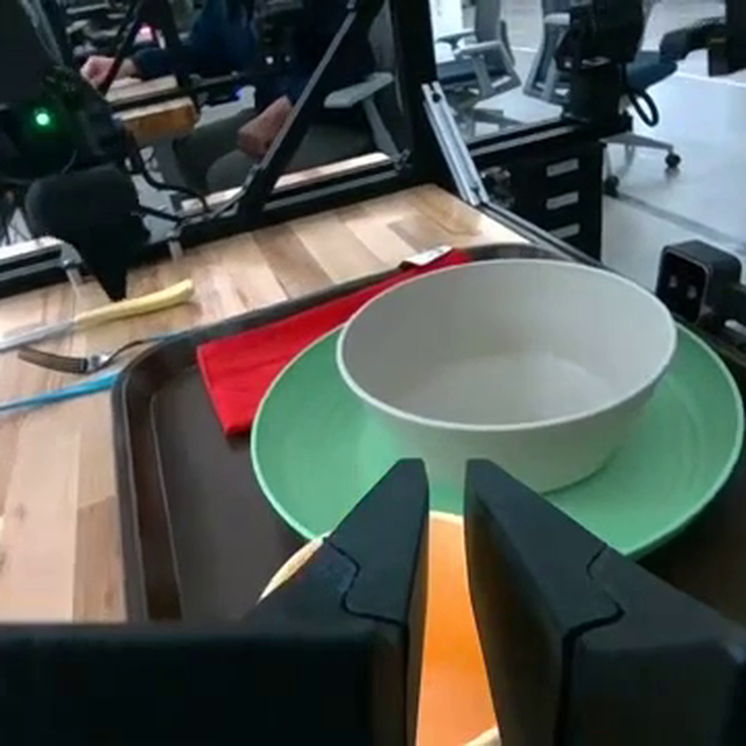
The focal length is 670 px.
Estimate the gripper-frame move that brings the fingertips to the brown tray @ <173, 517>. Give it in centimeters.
13.6 centimeters to the left, 14.9 centimeters down, 23.5 centimeters forward

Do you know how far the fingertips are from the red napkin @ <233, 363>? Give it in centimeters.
approximately 40.9 centimeters

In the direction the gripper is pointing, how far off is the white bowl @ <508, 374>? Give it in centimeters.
approximately 30.4 centimeters

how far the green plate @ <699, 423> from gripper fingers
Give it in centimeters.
approximately 27.8 centimeters

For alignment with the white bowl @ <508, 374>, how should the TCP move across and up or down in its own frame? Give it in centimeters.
6.2 centimeters to the right, 8.7 centimeters down

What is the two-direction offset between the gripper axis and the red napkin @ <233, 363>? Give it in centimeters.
12.9 centimeters to the left, 10.4 centimeters down

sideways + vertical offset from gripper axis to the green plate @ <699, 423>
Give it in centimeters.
14.8 centimeters to the right, 8.4 centimeters down

